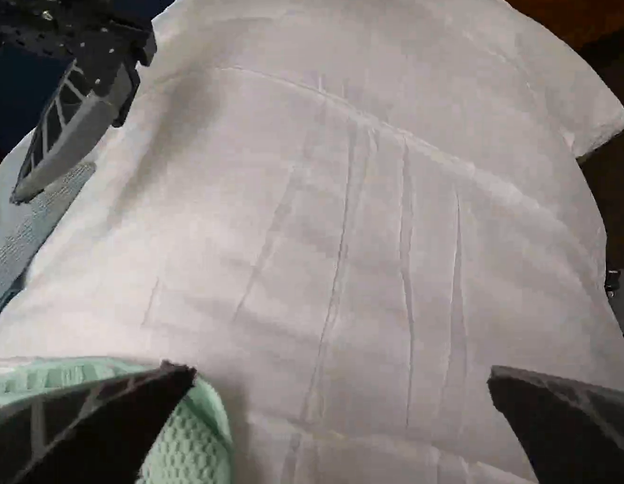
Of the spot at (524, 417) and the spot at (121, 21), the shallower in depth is the spot at (524, 417).
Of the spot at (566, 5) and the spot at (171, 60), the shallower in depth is the spot at (171, 60).
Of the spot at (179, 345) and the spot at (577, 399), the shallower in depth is the spot at (577, 399).
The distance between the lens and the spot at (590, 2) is 759 mm.
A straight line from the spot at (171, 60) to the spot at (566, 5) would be 765 mm long.
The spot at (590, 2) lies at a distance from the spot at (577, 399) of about 945 mm.
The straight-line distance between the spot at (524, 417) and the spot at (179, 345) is 153 mm.
